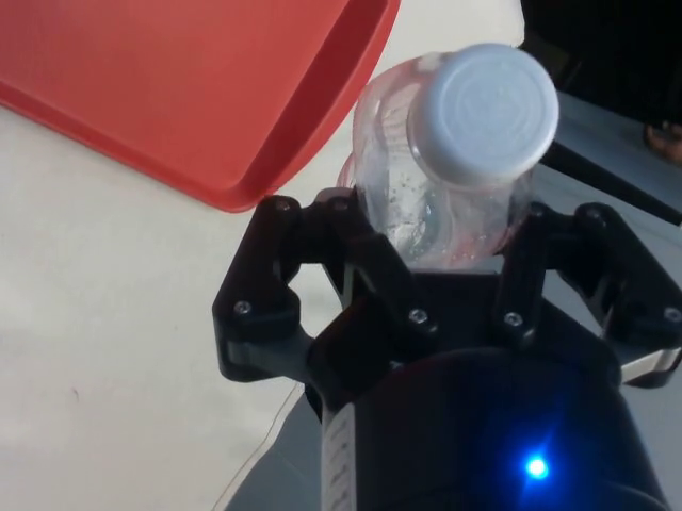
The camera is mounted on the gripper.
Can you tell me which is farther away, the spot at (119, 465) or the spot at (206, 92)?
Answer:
The spot at (119, 465) is the farther one.
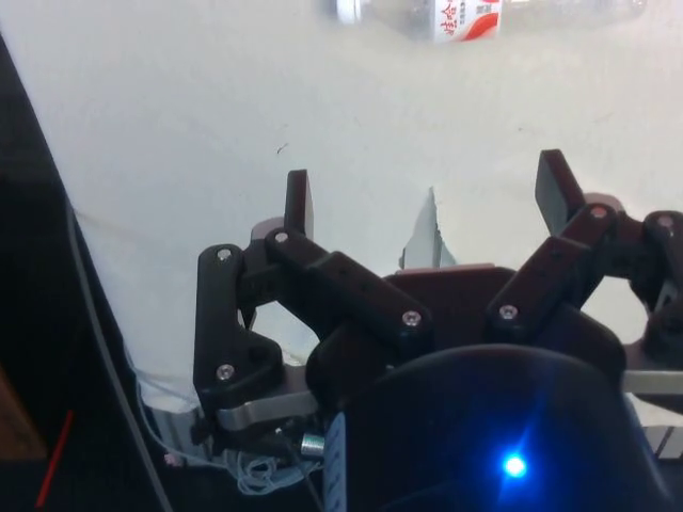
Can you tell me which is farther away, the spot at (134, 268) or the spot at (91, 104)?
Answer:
The spot at (134, 268) is the farther one.
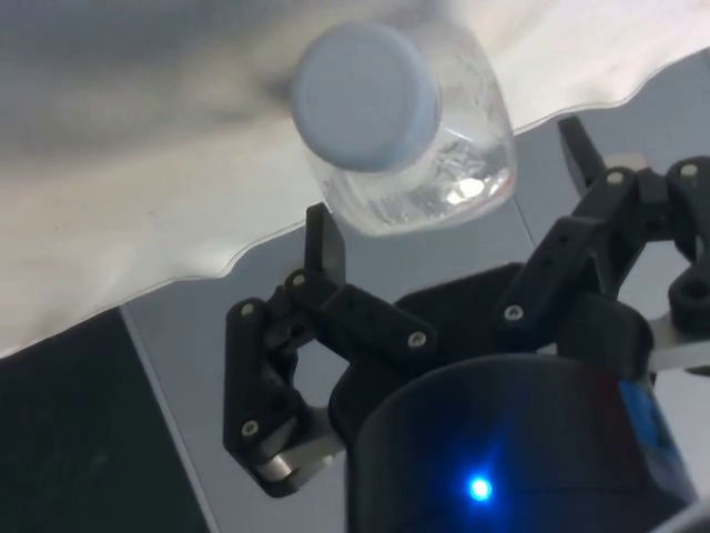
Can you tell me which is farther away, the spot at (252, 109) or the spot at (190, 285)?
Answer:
The spot at (190, 285) is the farther one.
